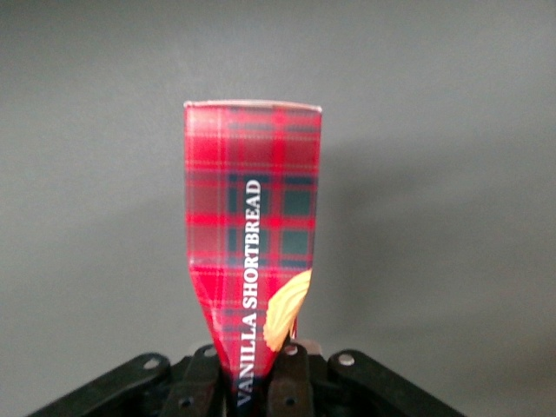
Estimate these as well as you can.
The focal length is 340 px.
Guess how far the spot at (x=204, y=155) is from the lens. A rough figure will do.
9 centimetres
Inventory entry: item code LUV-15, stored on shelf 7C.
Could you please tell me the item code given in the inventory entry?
LUV-15
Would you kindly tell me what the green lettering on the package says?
The lettering is white, not green; it reads "VANILLA SHORTBREAD".
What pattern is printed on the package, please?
A tartan plaid pattern
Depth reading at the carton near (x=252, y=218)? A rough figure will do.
10 centimetres
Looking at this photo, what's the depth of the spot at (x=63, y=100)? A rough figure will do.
35 centimetres
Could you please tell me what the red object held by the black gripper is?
It is a package of vanilla shortbread.
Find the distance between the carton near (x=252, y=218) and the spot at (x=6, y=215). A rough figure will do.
41 centimetres
